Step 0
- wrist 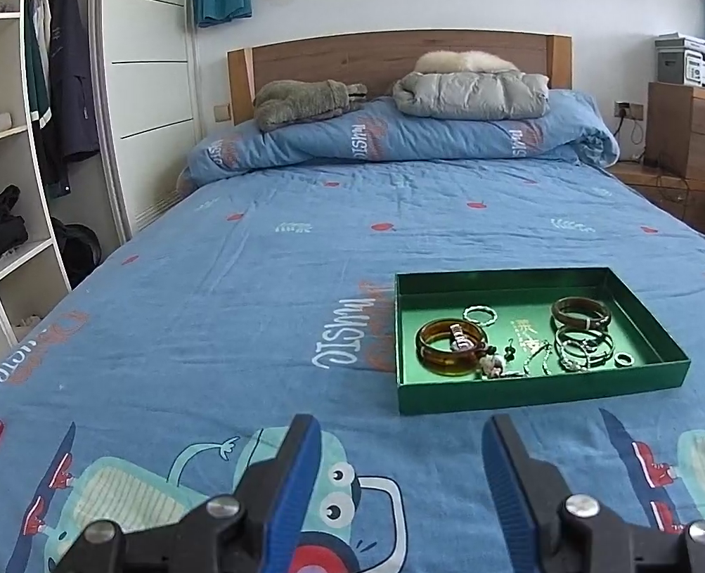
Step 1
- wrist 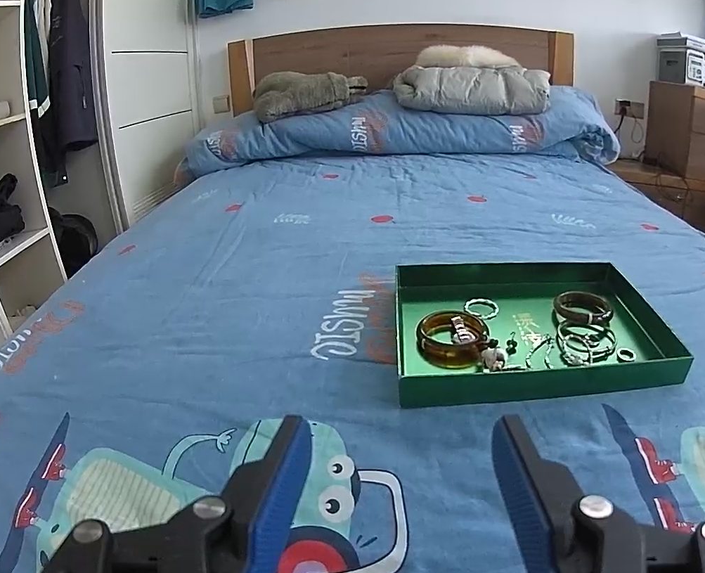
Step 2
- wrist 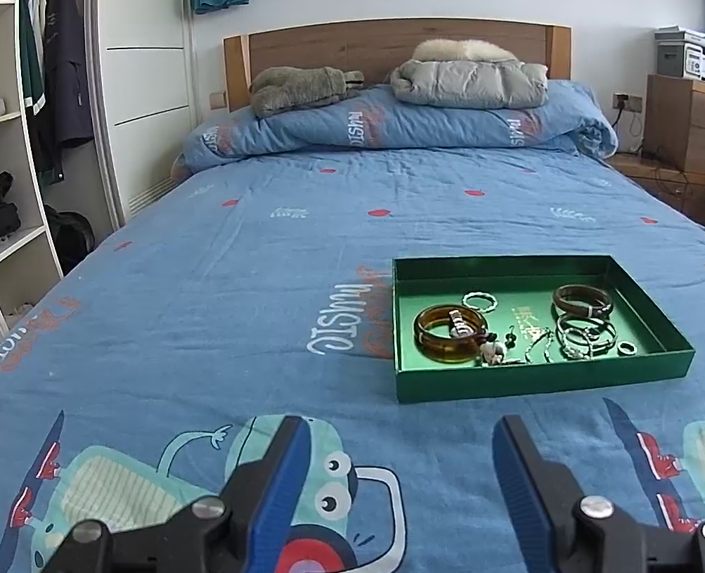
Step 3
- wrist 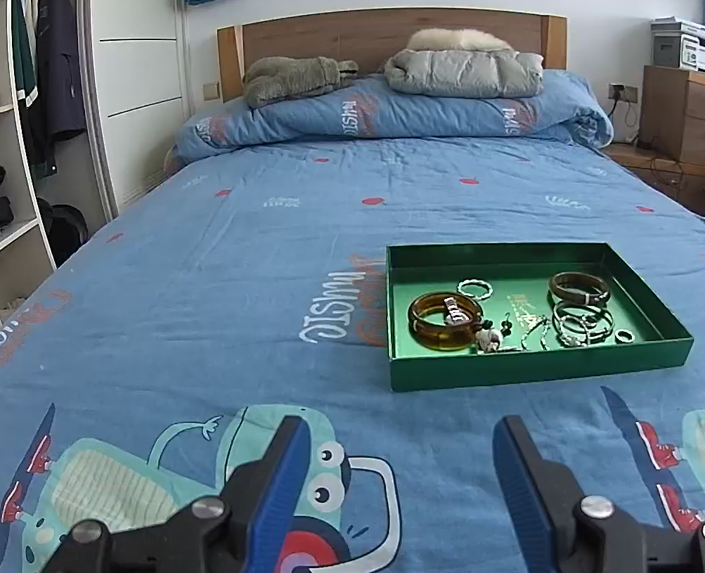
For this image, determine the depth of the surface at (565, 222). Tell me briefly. 68 centimetres from the camera.
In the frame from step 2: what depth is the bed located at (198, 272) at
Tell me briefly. It's about 65 centimetres away.
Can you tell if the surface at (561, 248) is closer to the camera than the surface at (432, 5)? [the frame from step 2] Yes
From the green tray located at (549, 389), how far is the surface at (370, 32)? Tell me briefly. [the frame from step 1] Straight line: 180 centimetres.
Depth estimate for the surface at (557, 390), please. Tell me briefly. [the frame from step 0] Estimated at 35 centimetres.
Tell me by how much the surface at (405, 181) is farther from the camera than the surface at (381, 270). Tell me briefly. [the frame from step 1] By about 48 centimetres.
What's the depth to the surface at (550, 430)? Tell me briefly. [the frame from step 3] It's 30 centimetres away.
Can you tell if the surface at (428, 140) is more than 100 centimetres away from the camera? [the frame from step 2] Yes
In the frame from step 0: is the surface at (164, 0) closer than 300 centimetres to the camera Yes
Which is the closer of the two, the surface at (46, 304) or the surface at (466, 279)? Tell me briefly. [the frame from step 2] I'd say the surface at (466, 279).
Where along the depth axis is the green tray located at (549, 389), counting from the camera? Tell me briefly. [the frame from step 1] 35 centimetres.
